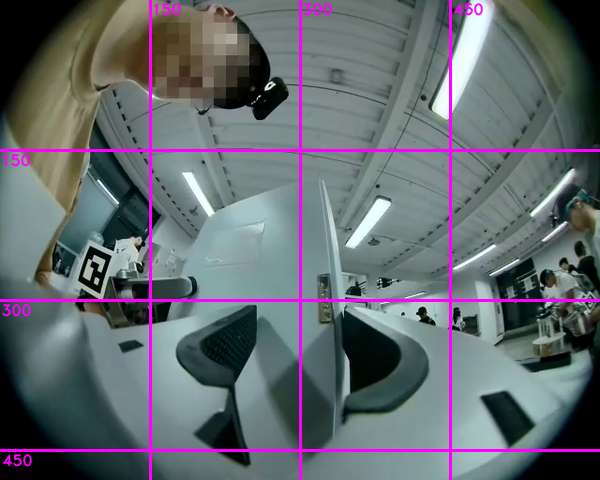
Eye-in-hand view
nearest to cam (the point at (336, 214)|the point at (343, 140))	the point at (343, 140)
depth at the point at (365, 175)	4.9 ft
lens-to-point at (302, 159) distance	5.5 ft
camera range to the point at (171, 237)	10.6 ft
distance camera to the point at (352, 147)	4.7 ft
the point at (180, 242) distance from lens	11.8 ft
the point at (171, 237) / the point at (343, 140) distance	15.2 ft
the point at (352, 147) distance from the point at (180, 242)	16.2 ft
